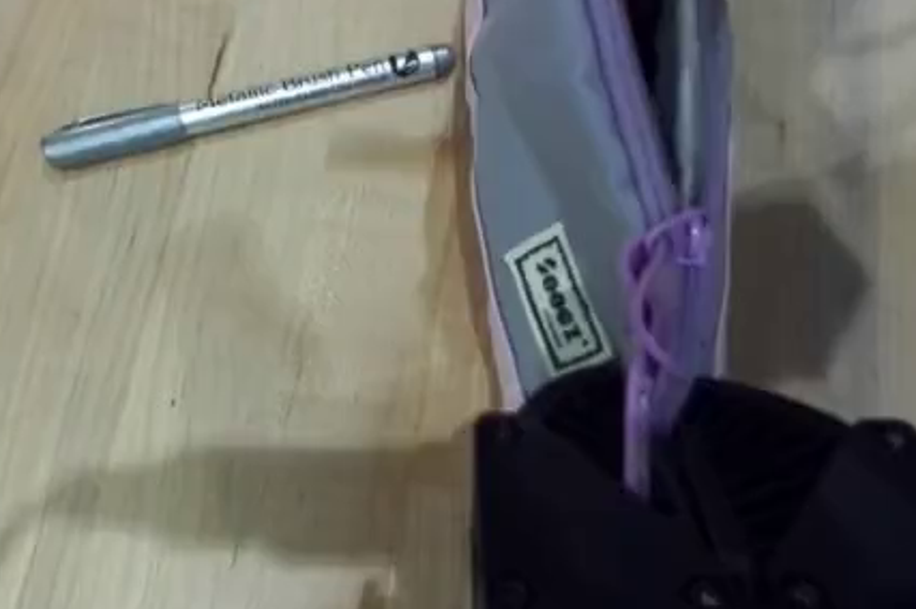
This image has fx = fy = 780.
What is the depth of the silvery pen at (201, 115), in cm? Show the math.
True size ≈ 14.4 cm
Edges: (42, 153), (456, 55)
Size in the image = √((456 − 42)² + (153 − 55)²) = 425 px
Distance = focal length × true size / size in the image = 780 × 14.4 / 425 = 26.4 cm
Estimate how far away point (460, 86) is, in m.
0.29
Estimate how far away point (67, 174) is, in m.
0.26
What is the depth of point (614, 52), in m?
0.18
